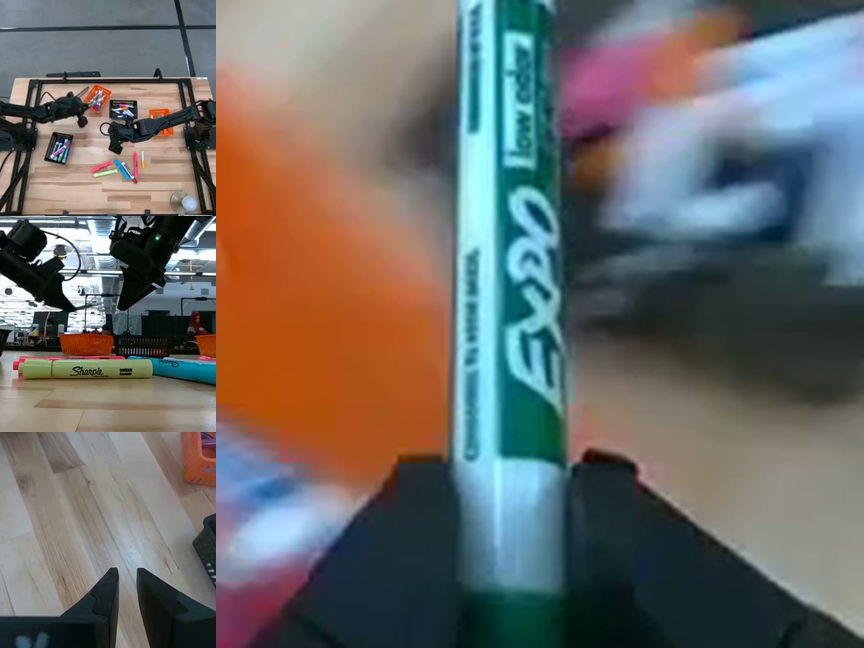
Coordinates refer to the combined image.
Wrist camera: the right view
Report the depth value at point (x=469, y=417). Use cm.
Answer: 10.1 centimetres
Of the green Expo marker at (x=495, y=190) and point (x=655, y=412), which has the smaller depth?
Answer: the green Expo marker at (x=495, y=190)
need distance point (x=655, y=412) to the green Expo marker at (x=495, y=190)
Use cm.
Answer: 15.7 centimetres
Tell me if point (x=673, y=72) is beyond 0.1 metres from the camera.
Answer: yes
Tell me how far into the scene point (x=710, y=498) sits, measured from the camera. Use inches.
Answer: 9.7 inches
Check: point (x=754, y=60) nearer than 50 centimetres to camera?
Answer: yes
